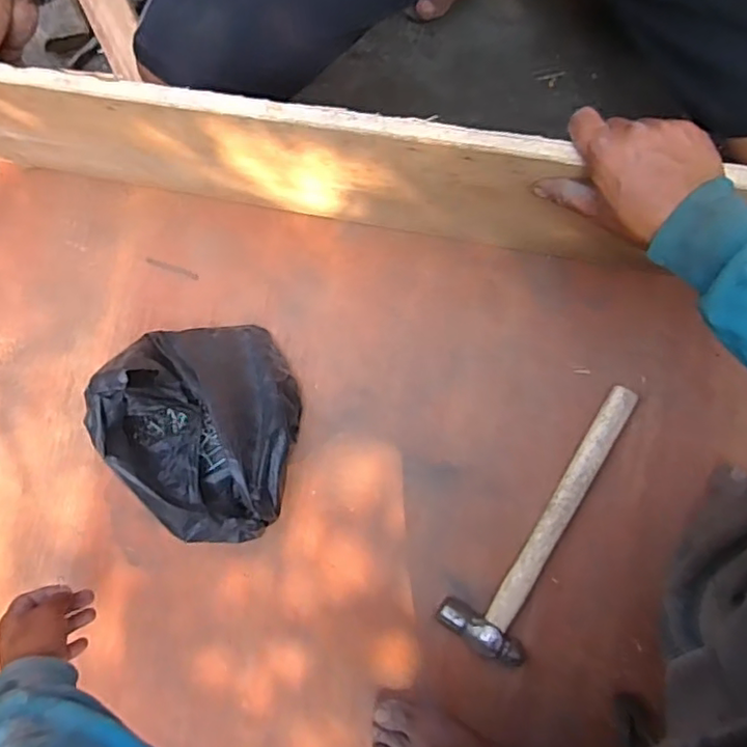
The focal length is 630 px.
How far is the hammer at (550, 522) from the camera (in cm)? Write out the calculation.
Edges: (614, 386), (493, 658)
Real span across the view ≈ 31.8 cm
Span in pixels = √((614 − 493)² + (658 − 386)²) = 298 px
Distance from the camera = focal length × real span / span in pixels = 630 × 31.8 / 298 = 67.2 cm
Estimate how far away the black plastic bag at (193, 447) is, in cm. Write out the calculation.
Edges: (83, 422), (300, 422)
Real span across the view ≈ 23.6 cm
Span in pixels = 300 − 83 = 217 px
Distance from the camera = focal length × real span / span in pixels = 630 × 23.6 / 217 = 68.5 cm
